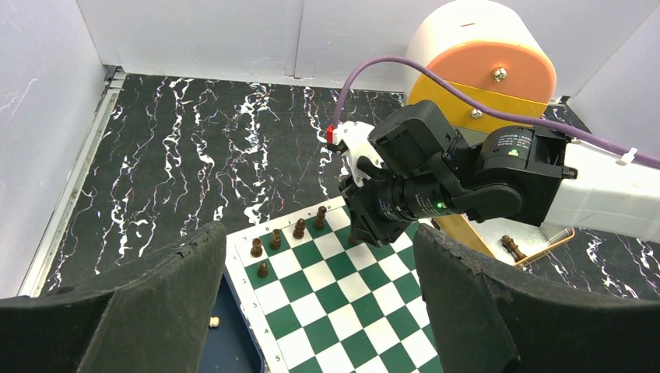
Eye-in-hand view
Prompt: Which side would I find the board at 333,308 on relative to my fingers, left or right? Tell me briefly.
Response: Right, no doubt.

Prompt: How much does the wrist need to advance for the fingertips to be even with the board? Tell me briefly.
Response: That'd be 8.5 cm.

Prompt: What about the dark pawn at 321,209, within 60 cm of the jaw tips?
Response: Yes.

